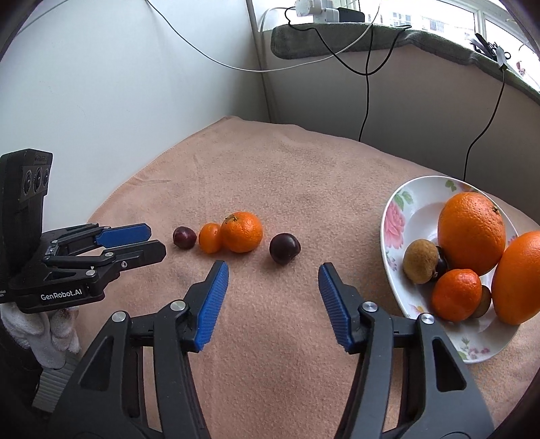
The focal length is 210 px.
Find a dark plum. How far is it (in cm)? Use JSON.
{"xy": [286, 247], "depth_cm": 16.0}
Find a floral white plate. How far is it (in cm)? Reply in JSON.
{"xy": [411, 212], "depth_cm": 15.8}
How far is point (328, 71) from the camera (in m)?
0.341
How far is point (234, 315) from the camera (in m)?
0.143
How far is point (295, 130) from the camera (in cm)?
32.3
